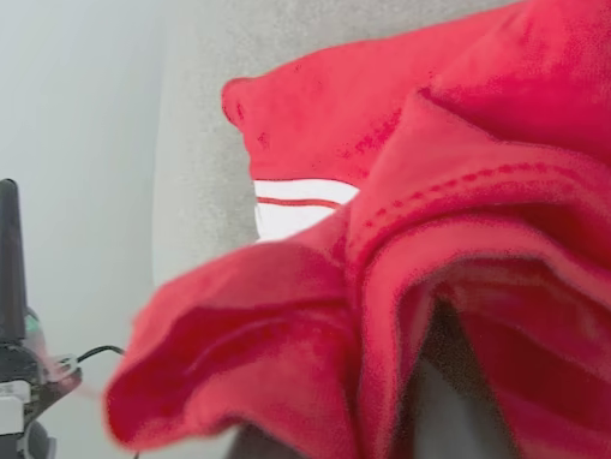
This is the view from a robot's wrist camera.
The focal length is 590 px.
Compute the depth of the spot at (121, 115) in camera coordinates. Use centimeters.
Roughly 90.4 centimeters from the viewpoint.
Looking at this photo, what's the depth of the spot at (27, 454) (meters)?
Somewhere near 0.340 meters.
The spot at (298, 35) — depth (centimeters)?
About 34.7 centimeters from the camera.
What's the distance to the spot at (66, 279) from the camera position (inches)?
Somewhere near 34.3 inches.
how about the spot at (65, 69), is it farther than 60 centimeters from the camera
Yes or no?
Yes
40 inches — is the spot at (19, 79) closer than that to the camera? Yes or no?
Yes
